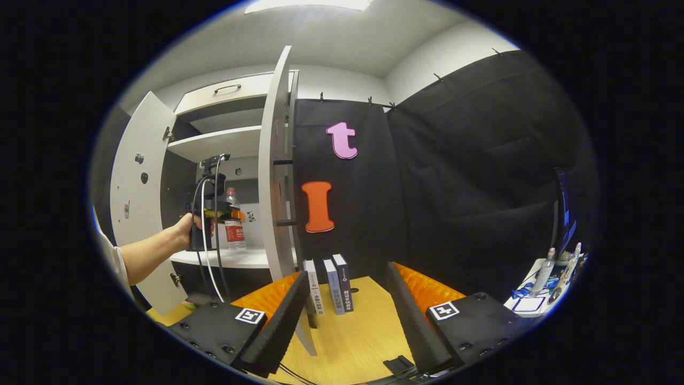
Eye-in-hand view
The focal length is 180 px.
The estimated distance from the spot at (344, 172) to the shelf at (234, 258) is 73 cm.
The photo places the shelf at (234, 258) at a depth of 47 cm.
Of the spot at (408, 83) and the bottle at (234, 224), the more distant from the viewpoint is the spot at (408, 83).
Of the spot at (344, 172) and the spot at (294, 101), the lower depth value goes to the spot at (294, 101).
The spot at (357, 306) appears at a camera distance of 63 cm.
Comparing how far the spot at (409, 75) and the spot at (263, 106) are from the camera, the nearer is the spot at (263, 106).
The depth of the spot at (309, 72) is 135 cm.
